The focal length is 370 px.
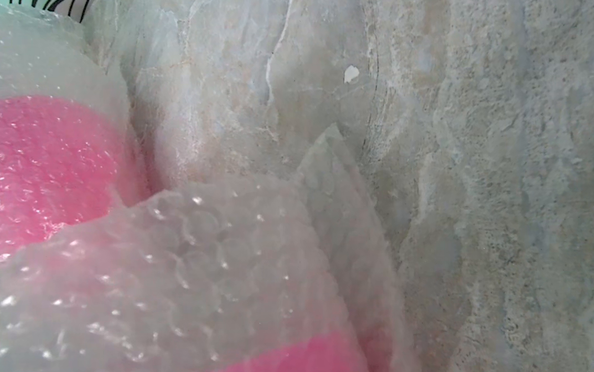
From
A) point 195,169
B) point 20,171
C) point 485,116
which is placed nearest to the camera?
point 485,116

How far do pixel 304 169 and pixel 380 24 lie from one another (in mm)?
72

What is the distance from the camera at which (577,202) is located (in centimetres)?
10.4

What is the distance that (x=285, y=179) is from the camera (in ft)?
0.65

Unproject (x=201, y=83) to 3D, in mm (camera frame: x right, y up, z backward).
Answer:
(-58, 60, -264)

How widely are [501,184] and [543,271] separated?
0.03m

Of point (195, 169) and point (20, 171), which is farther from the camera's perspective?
point (195, 169)

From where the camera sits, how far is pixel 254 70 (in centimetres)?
22.8

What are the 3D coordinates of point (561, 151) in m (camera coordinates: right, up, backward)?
(0.087, 0.011, -0.110)

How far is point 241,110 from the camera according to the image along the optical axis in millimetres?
232

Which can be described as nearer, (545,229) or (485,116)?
(545,229)

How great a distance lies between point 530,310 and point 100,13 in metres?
0.42

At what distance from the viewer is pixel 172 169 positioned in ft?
0.89

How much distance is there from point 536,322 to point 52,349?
0.14 m

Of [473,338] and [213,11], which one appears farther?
[213,11]

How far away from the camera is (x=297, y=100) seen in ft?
0.66

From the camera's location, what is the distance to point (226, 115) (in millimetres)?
241

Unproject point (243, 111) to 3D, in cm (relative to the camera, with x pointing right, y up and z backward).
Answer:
(-2.8, 3.9, -22.9)

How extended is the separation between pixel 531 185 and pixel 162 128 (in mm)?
247

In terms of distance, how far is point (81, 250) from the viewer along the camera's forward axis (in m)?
0.11

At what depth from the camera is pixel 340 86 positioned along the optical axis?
18.1 cm

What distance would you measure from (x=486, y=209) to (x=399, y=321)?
0.175 ft

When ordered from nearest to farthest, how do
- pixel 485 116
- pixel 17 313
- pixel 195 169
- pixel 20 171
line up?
pixel 17 313 → pixel 485 116 → pixel 20 171 → pixel 195 169
